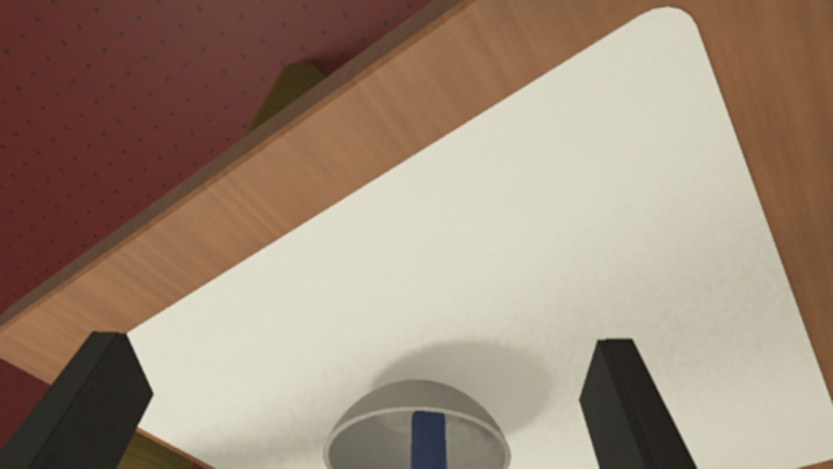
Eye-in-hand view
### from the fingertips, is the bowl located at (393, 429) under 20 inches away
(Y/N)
Y

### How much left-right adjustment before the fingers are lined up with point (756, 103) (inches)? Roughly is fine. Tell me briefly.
5 inches to the right to line up with point (756, 103).

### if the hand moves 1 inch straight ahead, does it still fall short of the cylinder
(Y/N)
Y

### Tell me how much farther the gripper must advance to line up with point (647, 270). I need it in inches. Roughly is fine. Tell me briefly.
Close to 4 inches.

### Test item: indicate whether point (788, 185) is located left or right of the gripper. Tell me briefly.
Right, judging by the image.

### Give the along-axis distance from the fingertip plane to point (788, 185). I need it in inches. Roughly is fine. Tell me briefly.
Roughly 4 inches.

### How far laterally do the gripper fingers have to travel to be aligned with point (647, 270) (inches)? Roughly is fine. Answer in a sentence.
I'd say 4 inches to the right.

